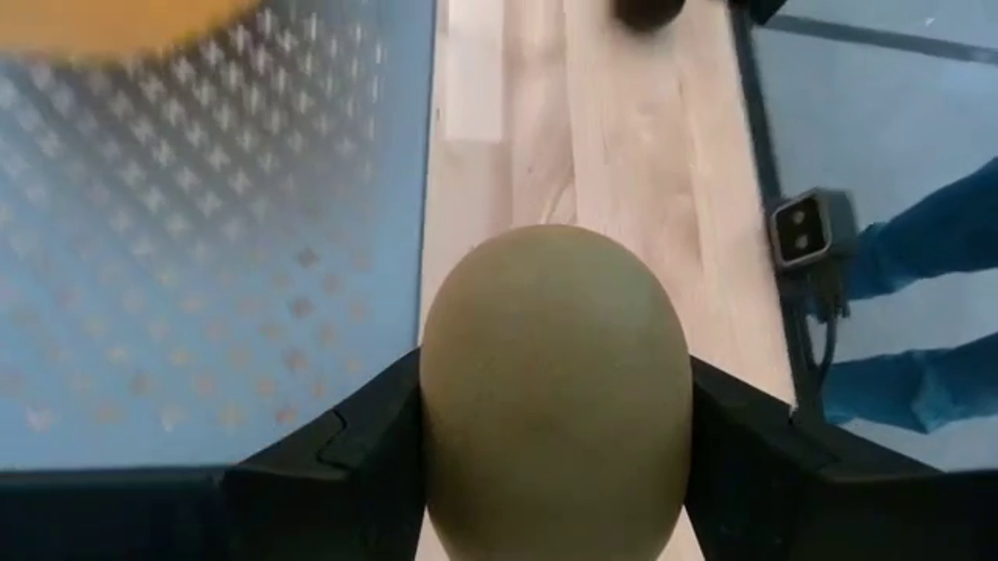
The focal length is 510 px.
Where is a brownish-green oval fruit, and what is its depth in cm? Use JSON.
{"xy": [555, 381], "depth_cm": 7.5}
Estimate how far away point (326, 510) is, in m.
0.05
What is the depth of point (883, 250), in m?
0.85
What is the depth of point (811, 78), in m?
1.56
